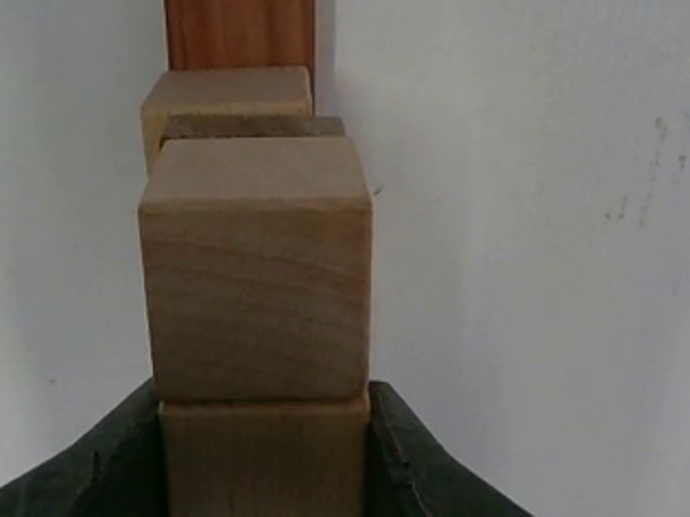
distance camera the spot at 341,11
I need it in inches. Format: JSON

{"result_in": 7.3}

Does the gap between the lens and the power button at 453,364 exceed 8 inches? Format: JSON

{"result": null}

Which sits further from the lens, the light tan wooden cube at 263,481 or the spot at 512,450? Format: JSON

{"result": "spot at 512,450"}

What distance is there between the spot at 313,435 and the spot at 217,269 (inches)? Format: JSON

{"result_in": 1.1}

